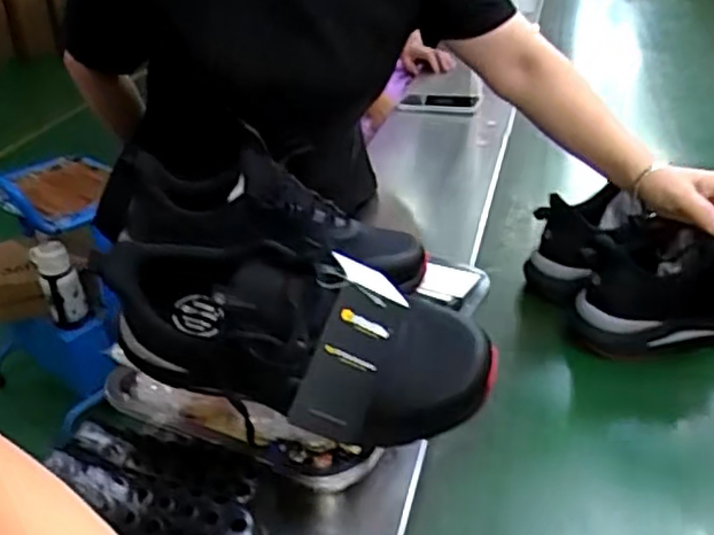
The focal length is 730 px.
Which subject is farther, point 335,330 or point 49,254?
point 49,254

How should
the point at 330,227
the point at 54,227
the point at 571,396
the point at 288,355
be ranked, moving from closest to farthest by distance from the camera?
the point at 288,355, the point at 330,227, the point at 571,396, the point at 54,227

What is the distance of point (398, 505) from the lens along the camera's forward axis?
0.60m

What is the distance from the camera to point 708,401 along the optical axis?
0.72 metres

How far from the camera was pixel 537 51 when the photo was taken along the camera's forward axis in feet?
2.74

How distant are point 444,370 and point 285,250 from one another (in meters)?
0.14

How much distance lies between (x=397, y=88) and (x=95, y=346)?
86.2 cm

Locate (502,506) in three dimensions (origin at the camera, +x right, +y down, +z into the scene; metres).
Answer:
(0.123, 0.202, 0.618)

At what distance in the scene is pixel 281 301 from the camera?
513 mm

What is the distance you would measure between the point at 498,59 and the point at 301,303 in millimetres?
459

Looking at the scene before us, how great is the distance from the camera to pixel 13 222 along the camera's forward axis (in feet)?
5.50

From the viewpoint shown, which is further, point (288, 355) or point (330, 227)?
point (330, 227)

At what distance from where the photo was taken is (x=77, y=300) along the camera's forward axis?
5.166 ft

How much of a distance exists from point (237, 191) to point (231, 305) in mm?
179

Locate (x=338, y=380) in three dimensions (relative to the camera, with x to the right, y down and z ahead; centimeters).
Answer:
(-1.4, 8.1, 52.6)

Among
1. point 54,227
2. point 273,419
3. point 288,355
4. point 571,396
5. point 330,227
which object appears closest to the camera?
point 288,355

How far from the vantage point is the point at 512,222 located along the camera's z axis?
3.382 feet

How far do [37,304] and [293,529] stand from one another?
1.21m

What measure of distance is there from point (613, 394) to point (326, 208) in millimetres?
351

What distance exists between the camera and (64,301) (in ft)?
5.13

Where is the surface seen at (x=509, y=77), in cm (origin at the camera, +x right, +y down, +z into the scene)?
(17.7, -22.2, 85.4)

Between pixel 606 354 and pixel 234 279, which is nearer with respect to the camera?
pixel 234 279

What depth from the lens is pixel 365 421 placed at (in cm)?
54.7
